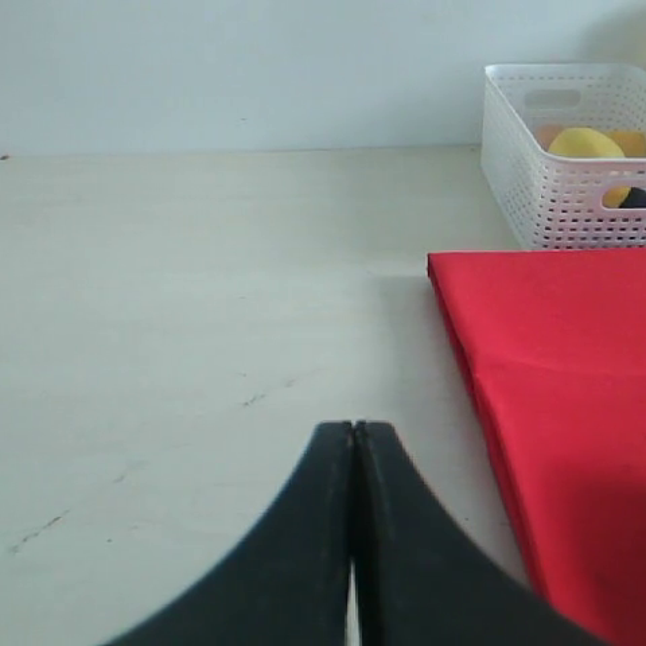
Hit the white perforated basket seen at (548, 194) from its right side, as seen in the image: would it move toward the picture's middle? yes
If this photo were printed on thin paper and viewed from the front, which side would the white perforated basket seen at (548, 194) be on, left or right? right
